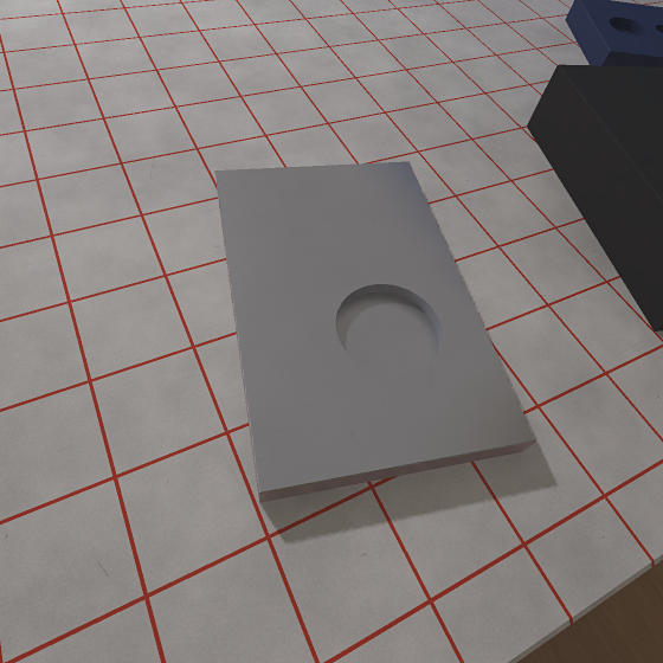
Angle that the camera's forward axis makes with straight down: 34°
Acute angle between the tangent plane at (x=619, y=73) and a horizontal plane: 0°
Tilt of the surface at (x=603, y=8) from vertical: 90°
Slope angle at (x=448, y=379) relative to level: 0°
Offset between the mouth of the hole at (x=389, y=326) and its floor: 0.3 inches
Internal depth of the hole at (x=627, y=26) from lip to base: 0.3 inches
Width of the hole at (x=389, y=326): 2.1 inches
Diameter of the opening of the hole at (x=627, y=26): 1.3 inches
